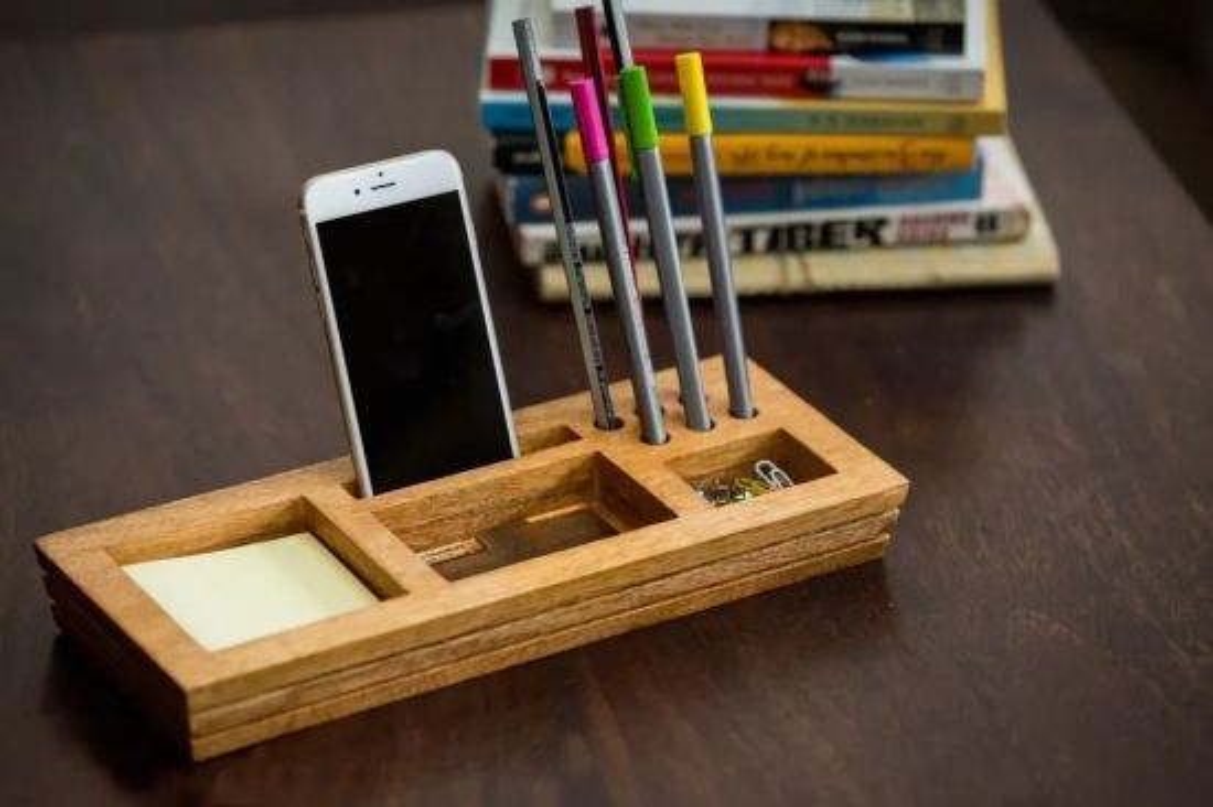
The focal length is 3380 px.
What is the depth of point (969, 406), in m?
1.49
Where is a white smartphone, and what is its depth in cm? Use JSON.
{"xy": [406, 320], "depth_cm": 132.6}
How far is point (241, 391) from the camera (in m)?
1.48
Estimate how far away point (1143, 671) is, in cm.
129.8
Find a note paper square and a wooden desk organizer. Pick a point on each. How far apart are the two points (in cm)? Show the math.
Note paper square: at (252, 589), depth ≈ 126.8 cm
Wooden desk organizer: at (495, 598), depth ≈ 125.4 cm
Gap in the image plane ≈ 9.2 cm
Depth gap = 126.8 − 125.4 = 1.4 cm
Straight-line distance = √(gap in the image plane² + depth gap²) = √(9.2² + 1.4²) = 9.3 cm
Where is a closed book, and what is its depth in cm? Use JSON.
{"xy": [766, 155], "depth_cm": 159.1}
